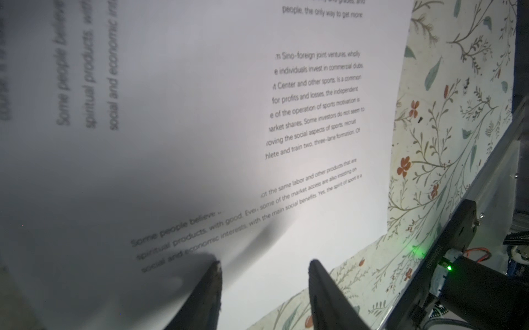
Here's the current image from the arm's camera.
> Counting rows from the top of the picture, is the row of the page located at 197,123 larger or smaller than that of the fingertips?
smaller
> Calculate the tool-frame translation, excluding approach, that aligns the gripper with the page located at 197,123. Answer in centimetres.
2.8 cm left / 6.7 cm up
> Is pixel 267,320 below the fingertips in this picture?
yes
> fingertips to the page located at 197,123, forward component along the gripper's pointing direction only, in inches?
0.7 in
